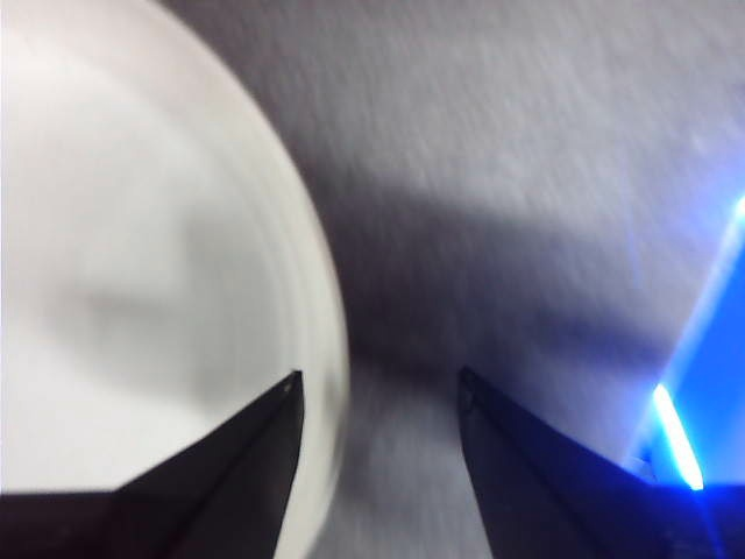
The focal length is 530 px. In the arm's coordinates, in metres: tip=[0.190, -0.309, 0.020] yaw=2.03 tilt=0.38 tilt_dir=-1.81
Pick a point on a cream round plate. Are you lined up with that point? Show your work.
Cream round plate: pixel (169, 282)
Spot straight below the gripper: (391, 376)
Error right in the picture ≈ -0.058 m
Error up in the picture ≈ 0.025 m
Picture right, in the arm's axes = (cos(yaw), sin(yaw)) = (cos(2.03), sin(2.03)) = (-0.443, 0.896)
Picture up, in the arm's axes = (-sin(yaw), cos(yaw)) = (-0.896, -0.443)
Move = error right × picture right + error up × picture up = -0.058 × (-0.443, 0.896) + 0.025 × (-0.896, -0.443) = (0.003, -0.063) m
Goal = tip + move = (0.190, -0.309) + (0.003, -0.063) = (0.193, -0.372) m
Length of the move = √(0.003² + (-0.063)²) = 0.063 m
Lined up (within 0.02 m)? 0.063 ≥ 0.02, so no
